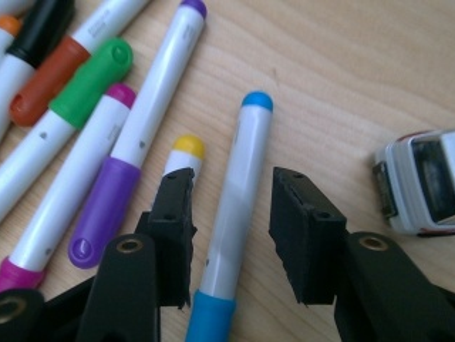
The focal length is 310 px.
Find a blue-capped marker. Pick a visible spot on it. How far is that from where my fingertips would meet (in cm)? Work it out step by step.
Where the fingertips would meet: pixel (230, 189), depth ≈ 11.2 cm
Blue-capped marker: pixel (213, 309), depth ≈ 11.8 cm
Forward = object depth - fingertip depth = 11.8 - 11.2 = 0.6 cm
Right of the fingertips ≈ -0.6 cm
Down from the fingertips ≈ 4.7 cm
Total distance = √(forward² + right² + down²) = √(0.6² + (-0.6)² + 4.7²) = 4.8 cm
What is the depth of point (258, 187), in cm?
14.2
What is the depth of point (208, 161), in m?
0.145
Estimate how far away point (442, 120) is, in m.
0.144
